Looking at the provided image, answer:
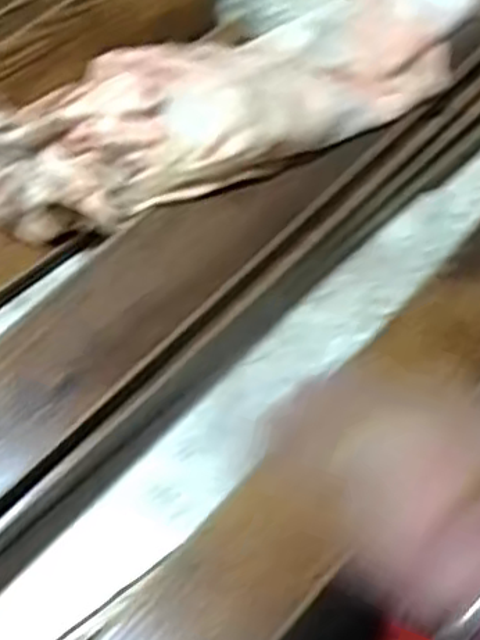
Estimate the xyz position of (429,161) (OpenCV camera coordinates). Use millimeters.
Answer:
(111, -92, 490)

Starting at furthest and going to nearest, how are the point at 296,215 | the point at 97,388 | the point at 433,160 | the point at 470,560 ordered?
the point at 433,160 > the point at 296,215 > the point at 97,388 > the point at 470,560

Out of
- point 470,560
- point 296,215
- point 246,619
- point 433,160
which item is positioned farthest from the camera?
point 433,160

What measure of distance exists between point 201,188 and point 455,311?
0.472 ft

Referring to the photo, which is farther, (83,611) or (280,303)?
(280,303)

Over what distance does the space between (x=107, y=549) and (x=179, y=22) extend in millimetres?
315

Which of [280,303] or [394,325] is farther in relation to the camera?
[280,303]

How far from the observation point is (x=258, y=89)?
421mm

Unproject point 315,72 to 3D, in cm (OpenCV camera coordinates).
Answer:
(3.9, -12.7, 44.0)

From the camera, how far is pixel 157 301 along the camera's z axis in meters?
0.403

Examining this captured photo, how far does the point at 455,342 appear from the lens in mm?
414

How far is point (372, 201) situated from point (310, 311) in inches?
2.77

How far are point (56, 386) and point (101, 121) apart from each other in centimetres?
13.1

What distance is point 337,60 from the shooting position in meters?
0.453

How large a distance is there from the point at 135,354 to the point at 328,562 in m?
0.132

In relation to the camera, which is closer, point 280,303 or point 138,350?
point 138,350

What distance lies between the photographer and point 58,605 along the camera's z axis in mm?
404

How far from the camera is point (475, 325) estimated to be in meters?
0.418

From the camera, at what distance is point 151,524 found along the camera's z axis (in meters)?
0.419

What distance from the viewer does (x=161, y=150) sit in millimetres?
415

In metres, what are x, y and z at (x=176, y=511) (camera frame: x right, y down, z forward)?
(-0.033, 0.100, 0.422)

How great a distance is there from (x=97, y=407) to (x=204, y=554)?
0.084 meters

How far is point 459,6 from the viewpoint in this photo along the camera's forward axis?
0.474m
